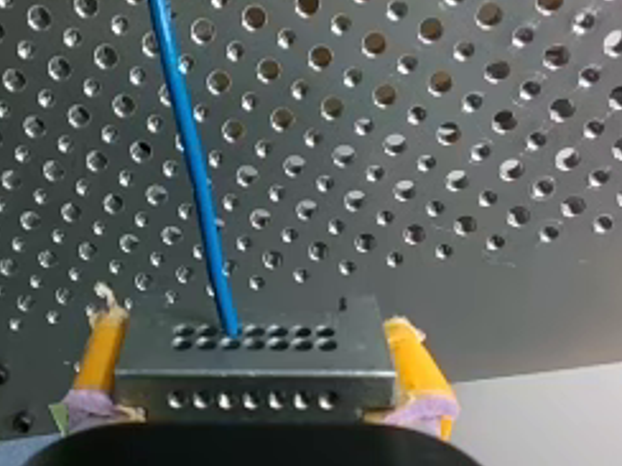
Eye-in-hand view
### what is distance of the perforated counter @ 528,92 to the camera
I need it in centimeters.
27.9 cm

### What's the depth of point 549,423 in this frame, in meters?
0.347 m

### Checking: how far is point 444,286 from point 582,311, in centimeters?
5.4 cm

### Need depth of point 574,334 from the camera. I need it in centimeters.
32.3 cm

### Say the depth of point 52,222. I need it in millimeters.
318 mm

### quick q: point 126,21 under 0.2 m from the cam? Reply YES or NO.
NO

